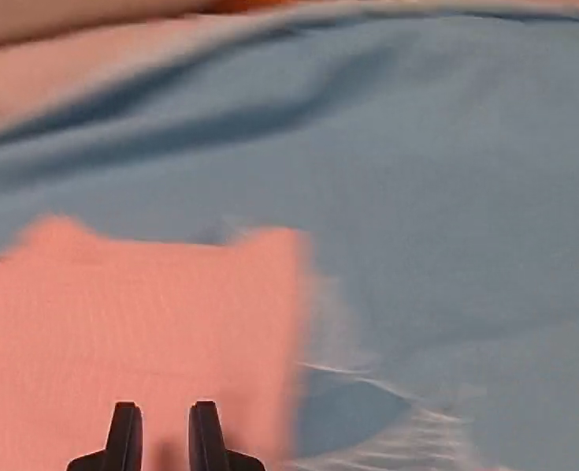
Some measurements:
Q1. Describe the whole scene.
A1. A salmon-pink piece of cloth lies at the lower left on top of a wrinkled blue-grey sheet. Two dark gripper fingers reach in from the bottom edge, and another pinkish surface shows along the top left. The picture is somewhat blurry, and there are some whitish, see-through-looking patches near the lower middle.

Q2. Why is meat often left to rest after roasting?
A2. Resting helps the meat hold on to its juices when it is cut.

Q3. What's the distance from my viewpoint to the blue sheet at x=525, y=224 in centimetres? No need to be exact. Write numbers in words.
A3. Twenty-six centimetres

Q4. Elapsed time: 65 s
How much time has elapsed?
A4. 65 seconds have elapsed.

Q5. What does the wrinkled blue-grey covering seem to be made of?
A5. Fabric

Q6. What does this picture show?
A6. It shows a blurry close view of a pink cloth on a blue-grey sheet, with two dark gripper fingertips at the bottom.

